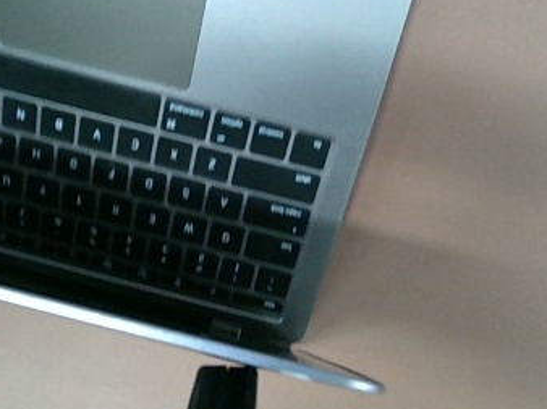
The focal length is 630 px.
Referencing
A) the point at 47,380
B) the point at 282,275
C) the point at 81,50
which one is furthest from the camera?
the point at 47,380

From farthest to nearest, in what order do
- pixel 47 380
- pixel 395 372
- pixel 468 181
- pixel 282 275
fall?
1. pixel 47 380
2. pixel 395 372
3. pixel 282 275
4. pixel 468 181

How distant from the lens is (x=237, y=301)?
12.95 inches

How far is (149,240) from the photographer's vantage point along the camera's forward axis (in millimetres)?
316

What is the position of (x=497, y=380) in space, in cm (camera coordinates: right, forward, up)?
(12.2, 34.5, -9.6)

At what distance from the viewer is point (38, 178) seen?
306mm

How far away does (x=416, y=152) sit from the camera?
0.29m

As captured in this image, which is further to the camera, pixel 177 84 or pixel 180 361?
pixel 180 361

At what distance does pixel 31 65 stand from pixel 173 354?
17.4cm

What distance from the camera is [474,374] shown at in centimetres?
34.4

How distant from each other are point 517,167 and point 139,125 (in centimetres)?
17.8

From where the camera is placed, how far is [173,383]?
0.36 meters

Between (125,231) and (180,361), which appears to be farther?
(180,361)

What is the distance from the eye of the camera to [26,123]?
0.967 feet

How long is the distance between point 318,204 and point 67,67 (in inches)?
5.23

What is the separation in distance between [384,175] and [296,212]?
4.6 cm

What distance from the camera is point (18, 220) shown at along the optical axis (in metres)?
0.32

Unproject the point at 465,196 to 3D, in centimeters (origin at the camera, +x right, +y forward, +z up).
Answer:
(9.2, 30.2, 0.4)

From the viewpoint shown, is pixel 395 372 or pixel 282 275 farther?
pixel 395 372

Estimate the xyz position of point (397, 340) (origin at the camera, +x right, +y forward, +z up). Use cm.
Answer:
(6.6, 33.9, -7.3)

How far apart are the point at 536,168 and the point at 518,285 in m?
0.06

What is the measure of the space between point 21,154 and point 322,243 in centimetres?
15.3

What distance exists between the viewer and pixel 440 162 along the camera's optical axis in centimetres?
29.5
